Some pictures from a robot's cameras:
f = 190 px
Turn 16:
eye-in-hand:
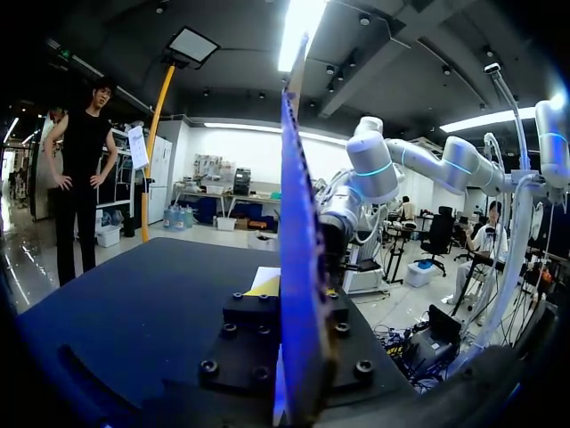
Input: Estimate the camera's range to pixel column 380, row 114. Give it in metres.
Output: It's about 4.03 metres away.
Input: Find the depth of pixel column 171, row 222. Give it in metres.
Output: Around 3.21 metres.
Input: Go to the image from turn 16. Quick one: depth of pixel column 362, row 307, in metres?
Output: Somewhere near 1.53 metres.
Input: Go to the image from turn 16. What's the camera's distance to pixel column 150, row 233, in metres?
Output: The camera is 2.74 metres from pixel column 150, row 233.
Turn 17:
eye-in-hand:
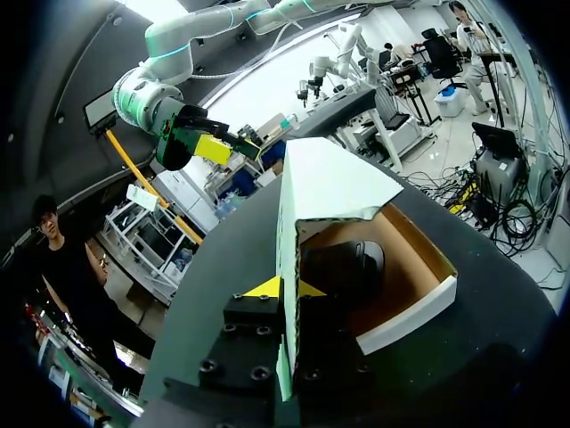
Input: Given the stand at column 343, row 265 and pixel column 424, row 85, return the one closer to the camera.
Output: The stand at column 343, row 265, I think.
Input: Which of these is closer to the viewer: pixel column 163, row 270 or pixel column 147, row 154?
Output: Pixel column 163, row 270 sits closer.
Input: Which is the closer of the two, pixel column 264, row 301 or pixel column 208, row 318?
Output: Pixel column 264, row 301 is closer.
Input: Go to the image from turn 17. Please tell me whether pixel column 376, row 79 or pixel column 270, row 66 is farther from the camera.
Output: Pixel column 270, row 66 sits farther back.
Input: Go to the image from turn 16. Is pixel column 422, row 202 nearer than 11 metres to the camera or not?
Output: yes
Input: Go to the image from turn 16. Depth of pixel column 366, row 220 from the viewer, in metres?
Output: Somewhere near 1.92 metres.
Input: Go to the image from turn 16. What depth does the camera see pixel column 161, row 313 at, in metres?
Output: It's roughly 0.25 metres from the lens.
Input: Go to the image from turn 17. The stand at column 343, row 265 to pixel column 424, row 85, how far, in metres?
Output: Approximately 4.96 metres.
